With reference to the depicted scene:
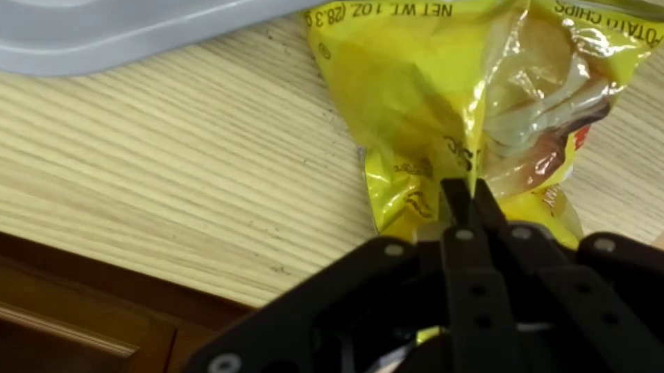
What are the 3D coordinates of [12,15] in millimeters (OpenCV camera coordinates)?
(-118, -64, 195)

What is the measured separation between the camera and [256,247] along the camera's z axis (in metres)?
0.26

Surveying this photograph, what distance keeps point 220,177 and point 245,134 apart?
2.5 centimetres

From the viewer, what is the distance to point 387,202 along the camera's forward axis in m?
0.19

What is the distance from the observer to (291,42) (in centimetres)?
20.9

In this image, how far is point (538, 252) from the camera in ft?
0.39

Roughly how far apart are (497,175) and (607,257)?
0.199 ft

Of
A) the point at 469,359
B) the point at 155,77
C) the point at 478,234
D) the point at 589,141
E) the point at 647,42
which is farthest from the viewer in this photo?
the point at 589,141

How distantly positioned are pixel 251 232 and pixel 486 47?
0.505 feet

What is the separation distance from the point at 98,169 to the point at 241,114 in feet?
0.23

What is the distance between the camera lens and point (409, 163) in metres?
0.18

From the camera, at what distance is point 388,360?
0.12 metres

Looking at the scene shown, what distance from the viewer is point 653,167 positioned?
0.25 meters

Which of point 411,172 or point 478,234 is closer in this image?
point 478,234

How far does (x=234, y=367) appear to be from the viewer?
0.294ft

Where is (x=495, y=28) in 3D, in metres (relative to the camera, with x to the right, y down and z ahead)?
(0.049, -0.048, 0.148)

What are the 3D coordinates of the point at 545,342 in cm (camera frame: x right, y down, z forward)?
(4.0, 2.9, 9.3)

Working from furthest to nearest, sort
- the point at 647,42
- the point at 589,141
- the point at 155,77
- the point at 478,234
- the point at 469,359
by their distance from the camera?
the point at 589,141 > the point at 155,77 > the point at 647,42 > the point at 478,234 > the point at 469,359

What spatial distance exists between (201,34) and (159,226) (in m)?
0.11

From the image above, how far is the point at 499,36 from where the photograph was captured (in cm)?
14.9

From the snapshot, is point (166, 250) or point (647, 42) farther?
point (166, 250)

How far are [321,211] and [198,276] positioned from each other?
76mm

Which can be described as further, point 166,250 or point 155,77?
point 166,250
